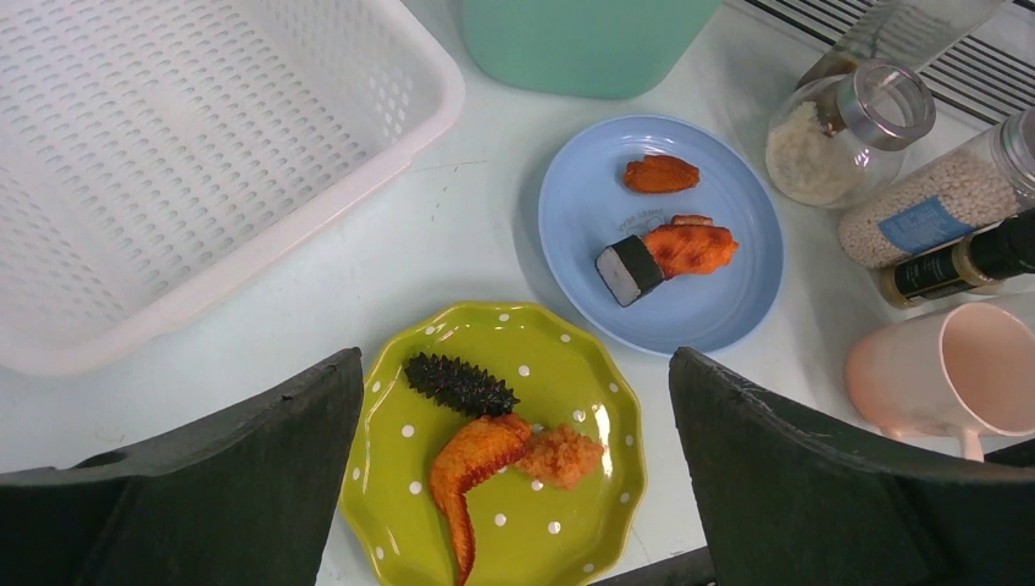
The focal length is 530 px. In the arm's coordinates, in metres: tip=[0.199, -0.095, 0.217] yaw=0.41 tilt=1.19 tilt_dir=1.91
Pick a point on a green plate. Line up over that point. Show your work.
Green plate: pixel (551, 534)
Spot straight below the gripper: (464, 417)
Error right in the picture ≈ 0.057 m
Error up in the picture ≈ -0.072 m
Picture right, in the arm's axes = (cos(yaw), sin(yaw)) = (cos(0.41), sin(0.41)) = (0.917, 0.399)
Picture up, in the arm's axes = (-sin(yaw), cos(yaw)) = (-0.399, 0.917)
Move = error right × picture right + error up × picture up = 0.057 × (0.917, 0.399) + (-0.072) × (-0.399, 0.917) = (0.081, -0.043) m
Goal = tip + move = (0.199, -0.095) + (0.081, -0.043) = (0.280, -0.138) m
Distance to move = √(0.081² + (-0.043)²) = 0.092 m
Lined up to begin with (within 0.02 m)? 0.092 ≥ 0.02, so no
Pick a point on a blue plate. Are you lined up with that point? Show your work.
Blue plate: pixel (702, 310)
Spot straight below the gripper: (464, 417)
Error right in the picture ≈ 0.180 m
Error up in the picture ≈ 0.082 m
Picture right, in the arm's axes = (cos(yaw), sin(yaw)) = (cos(0.41), sin(0.41)) = (0.917, 0.399)
Picture up, in the arm's axes = (-sin(yaw), cos(yaw)) = (-0.399, 0.917)
Move = error right × picture right + error up × picture up = 0.180 × (0.917, 0.399) + 0.082 × (-0.399, 0.917) = (0.132, 0.147) m
Goal = tip + move = (0.199, -0.095) + (0.132, 0.147) = (0.331, 0.052) m
Distance to move = √(0.132² + 0.147²) = 0.198 m
Lined up (within 0.02 m)? 0.198 ≥ 0.02, so no
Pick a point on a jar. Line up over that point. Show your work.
Jar: pixel (846, 125)
Spot straight below the gripper: (464, 417)
Error right in the picture ≈ 0.265 m
Error up in the picture ≈ 0.204 m
Picture right, in the arm's axes = (cos(yaw), sin(yaw)) = (cos(0.41), sin(0.41)) = (0.917, 0.399)
Picture up, in the arm's axes = (-sin(yaw), cos(yaw)) = (-0.399, 0.917)
Move = error right × picture right + error up × picture up = 0.265 × (0.917, 0.399) + 0.204 × (-0.399, 0.917) = (0.162, 0.293) m
Goal = tip + move = (0.199, -0.095) + (0.162, 0.293) = (0.361, 0.198) m
Distance to move = √(0.162² + 0.293²) = 0.335 m
Lined up to begin with (within 0.02 m)? 0.335 ≥ 0.02, so no
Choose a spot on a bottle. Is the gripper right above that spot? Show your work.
Bottle: pixel (990, 256)
Spot straight below the gripper: (464, 417)
Error right in the picture ≈ 0.361 m
Error up in the picture ≈ 0.108 m
Picture right, in the arm's axes = (cos(yaw), sin(yaw)) = (cos(0.41), sin(0.41)) = (0.917, 0.399)
Picture up, in the arm's axes = (-sin(yaw), cos(yaw)) = (-0.399, 0.917)
Move = error right × picture right + error up × picture up = 0.361 × (0.917, 0.399) + 0.108 × (-0.399, 0.917) = (0.288, 0.243) m
Goal = tip + move = (0.199, -0.095) + (0.288, 0.243) = (0.487, 0.148) m
Distance to move = √(0.288² + 0.243²) = 0.377 m
Lined up (within 0.02 m)? 0.377 ≥ 0.02, so no
